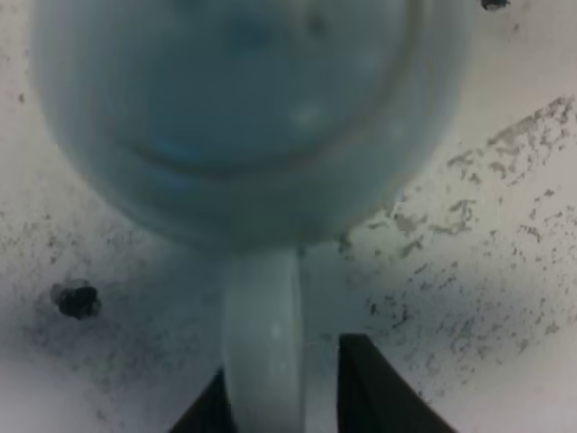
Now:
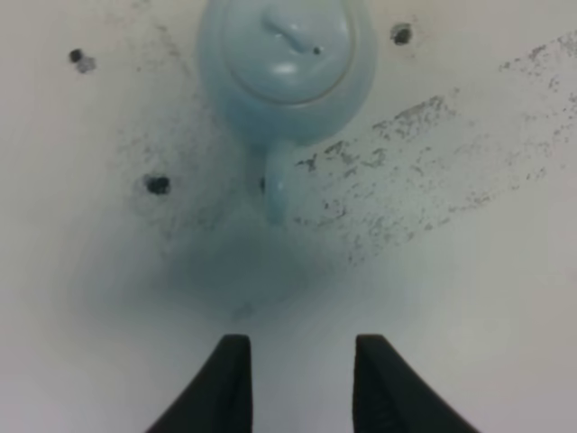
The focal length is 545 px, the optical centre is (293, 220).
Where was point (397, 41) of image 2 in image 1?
[487, 4]
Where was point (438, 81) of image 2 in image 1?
[563, 70]
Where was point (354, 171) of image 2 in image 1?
[419, 244]
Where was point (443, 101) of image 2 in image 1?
[571, 106]
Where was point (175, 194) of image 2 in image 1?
[108, 313]
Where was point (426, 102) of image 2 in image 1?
[543, 110]
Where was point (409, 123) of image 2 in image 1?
[514, 150]
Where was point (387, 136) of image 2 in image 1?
[474, 178]
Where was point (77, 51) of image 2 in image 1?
out of view
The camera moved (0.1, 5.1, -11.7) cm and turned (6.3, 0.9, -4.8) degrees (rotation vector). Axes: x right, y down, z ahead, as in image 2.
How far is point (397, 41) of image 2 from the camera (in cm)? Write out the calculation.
In image 1: (487, 4)
Lens distortion: small
With the camera's turn undone = (487, 4) rotated by (-6.3, -0.9, 4.8) degrees = (485, 87)
Parallax in x = 485 - 397 = 88 px
Pixels from centre = 485 - 293 = 192 px
Depth = (focal length * move right - pixels from centre * move ahead) / parallax = (545 * 0.1 - 192 * (-11.7)) / 88 = (54.5 - (-2246.4)) / 88 = 2300.9 / 88 = 26.1 cm
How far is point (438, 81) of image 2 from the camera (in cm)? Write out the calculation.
In image 1: (563, 70)
Lens distortion: small
With the camera's turn undone = (563, 70) rotated by (-6.3, -0.9, 4.8) degrees = (556, 155)
Parallax in x = 556 - 438 = 118 px
Pixels from centre = 556 - 293 = 263 px
Depth = (focal length * move right - pixels from centre * move ahead) / parallax = (545 * 0.1 - 263 * (-11.7)) / 118 = (54.5 - (-3077.1)) / 118 = 3131.6 / 118 = 26.5 cm
